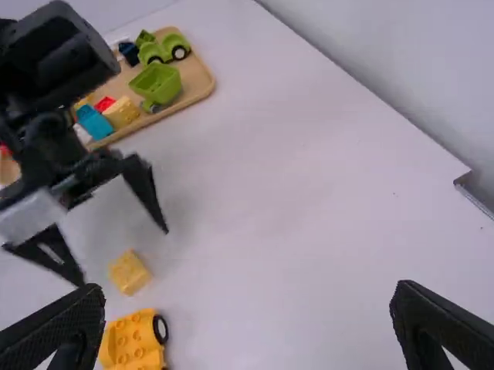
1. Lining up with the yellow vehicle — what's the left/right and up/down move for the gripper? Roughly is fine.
107 mm left, 177 mm down
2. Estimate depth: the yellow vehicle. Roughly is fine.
About 281 mm
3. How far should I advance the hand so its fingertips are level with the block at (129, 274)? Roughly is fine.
About 182 mm
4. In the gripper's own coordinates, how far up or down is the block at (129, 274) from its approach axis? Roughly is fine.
152 mm down
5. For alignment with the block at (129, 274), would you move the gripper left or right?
Left
